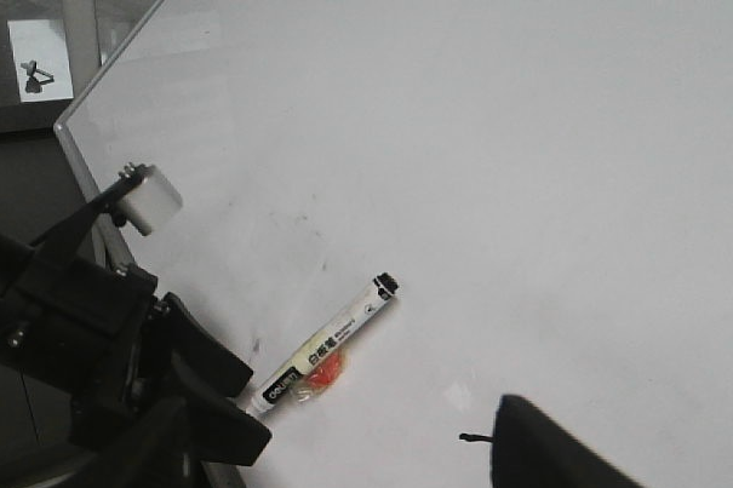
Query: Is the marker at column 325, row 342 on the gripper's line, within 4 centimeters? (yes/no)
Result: No.
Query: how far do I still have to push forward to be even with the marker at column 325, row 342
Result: 22.1 centimeters.
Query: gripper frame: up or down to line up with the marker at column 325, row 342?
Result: Down.
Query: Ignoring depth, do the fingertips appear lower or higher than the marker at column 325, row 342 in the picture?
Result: Lower.
